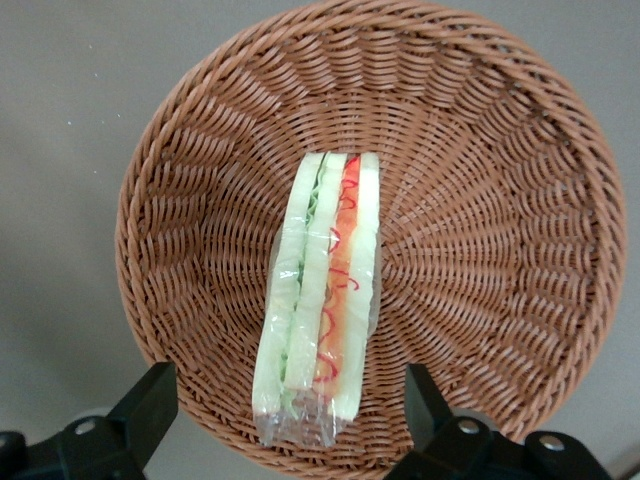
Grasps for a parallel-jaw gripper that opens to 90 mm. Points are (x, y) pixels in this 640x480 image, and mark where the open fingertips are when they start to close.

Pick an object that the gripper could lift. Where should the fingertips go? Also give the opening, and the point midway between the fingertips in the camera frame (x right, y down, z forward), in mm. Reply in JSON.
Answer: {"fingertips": [[235, 324], [403, 337]], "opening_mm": 81, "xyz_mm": [-2, 41, 185]}

